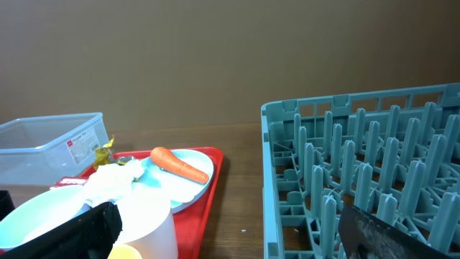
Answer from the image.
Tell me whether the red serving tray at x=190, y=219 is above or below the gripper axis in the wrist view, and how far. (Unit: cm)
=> Down by 19.5cm.
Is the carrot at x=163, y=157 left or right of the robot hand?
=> Left.
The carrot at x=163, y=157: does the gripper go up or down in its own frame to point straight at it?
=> Down.
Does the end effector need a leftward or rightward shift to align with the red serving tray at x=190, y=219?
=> Left.
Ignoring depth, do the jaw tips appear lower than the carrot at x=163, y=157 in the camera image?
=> Yes.
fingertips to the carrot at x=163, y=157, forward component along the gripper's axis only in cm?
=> 31.9cm.
